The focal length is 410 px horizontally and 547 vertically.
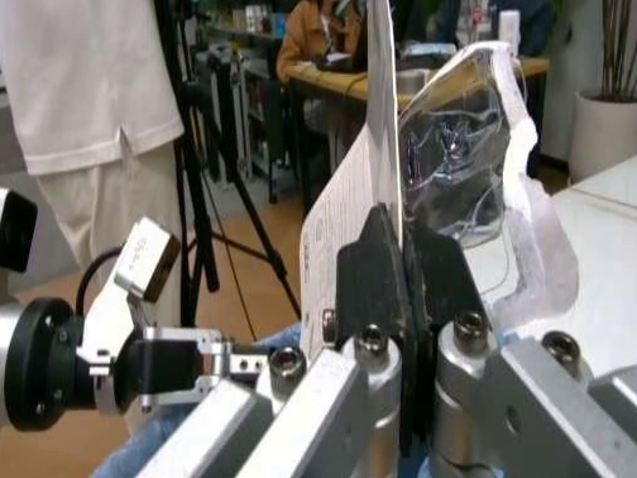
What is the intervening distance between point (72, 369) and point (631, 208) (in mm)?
687

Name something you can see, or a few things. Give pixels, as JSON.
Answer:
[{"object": "clear wrapper", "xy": [460, 152]}]

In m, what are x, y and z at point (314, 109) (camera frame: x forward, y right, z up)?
(2.273, -0.021, 0.538)

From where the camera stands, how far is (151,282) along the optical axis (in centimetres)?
29.6

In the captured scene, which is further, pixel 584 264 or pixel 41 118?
pixel 41 118

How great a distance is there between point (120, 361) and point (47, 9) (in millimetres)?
691

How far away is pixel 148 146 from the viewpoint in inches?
32.85

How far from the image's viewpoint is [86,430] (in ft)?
4.87

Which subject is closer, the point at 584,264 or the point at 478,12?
the point at 584,264

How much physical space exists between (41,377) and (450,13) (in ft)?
6.73

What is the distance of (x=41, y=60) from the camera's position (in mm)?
766

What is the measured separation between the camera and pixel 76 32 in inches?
30.36

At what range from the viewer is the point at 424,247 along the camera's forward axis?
0.12 m

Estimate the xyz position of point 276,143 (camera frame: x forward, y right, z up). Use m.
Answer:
(2.360, -0.238, 0.409)

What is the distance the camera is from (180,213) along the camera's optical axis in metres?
0.97

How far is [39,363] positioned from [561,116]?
10.131 feet

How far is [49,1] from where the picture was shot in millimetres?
749

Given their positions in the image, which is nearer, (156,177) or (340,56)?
(156,177)
